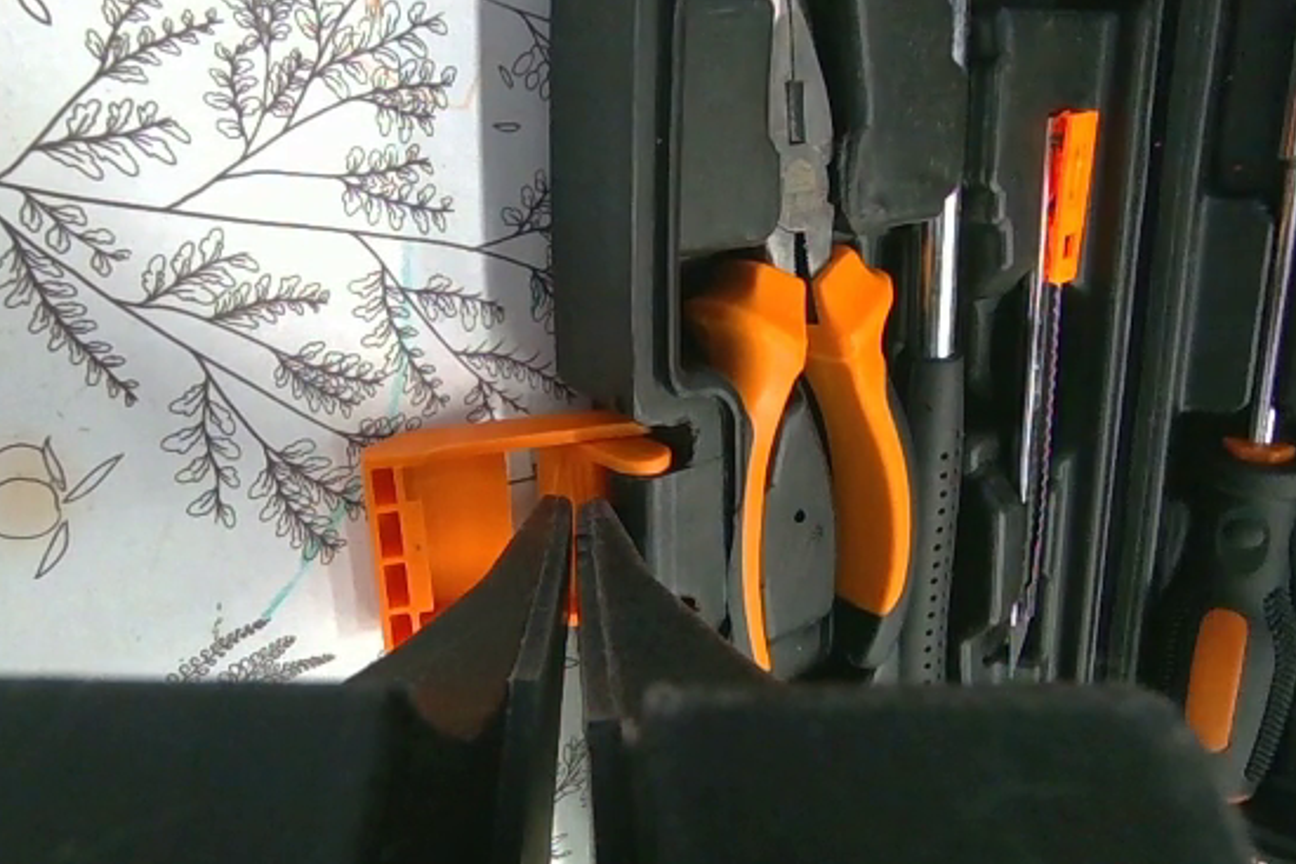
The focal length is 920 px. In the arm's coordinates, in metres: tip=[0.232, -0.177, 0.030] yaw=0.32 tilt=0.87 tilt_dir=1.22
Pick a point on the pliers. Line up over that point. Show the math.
Pliers: pixel (788, 326)
Spot straight below the gripper: (517, 491)
Error right in the picture ~ 0.042 m
Error up in the picture ~ 0.028 m
Picture right, in the arm's axes = (cos(yaw), sin(yaw)) = (cos(0.32), sin(0.32)) = (0.949, 0.315)
Picture up, in the arm's axes = (-sin(yaw), cos(yaw)) = (-0.315, 0.949)
Move = error right * picture right + error up * picture up = 0.042 * (0.949, 0.315) + 0.028 * (-0.315, 0.949) = (0.031, 0.040) m
Target = tip + move = (0.232, -0.177) + (0.031, 0.040) = (0.263, -0.137) m
Distance to move = sqrt(0.031**2 + 0.040**2) = 0.051 m
Already lined up (within 0.02 m)? 0.051 >= 0.02, so no
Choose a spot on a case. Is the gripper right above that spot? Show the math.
Case: pixel (1160, 27)
Spot straight below the gripper: (517, 491)
Error right in the picture ~ 0.151 m
Error up in the picture ~ 0.088 m
Picture right, in the arm's axes = (cos(yaw), sin(yaw)) = (cos(0.32), sin(0.32)) = (0.949, 0.315)
Picture up, in the arm's axes = (-sin(yaw), cos(yaw)) = (-0.315, 0.949)
Move = error right * picture right + error up * picture up = 0.151 * (0.949, 0.315) + 0.088 * (-0.315, 0.949) = (0.116, 0.131) m
Target = tip + move = (0.232, -0.177) + (0.116, 0.131) = (0.348, -0.046) m
Distance to move = sqrt(0.116**2 + 0.131**2) = 0.175 m
Lined up (within 0.02 m)? 0.175 >= 0.02, so no
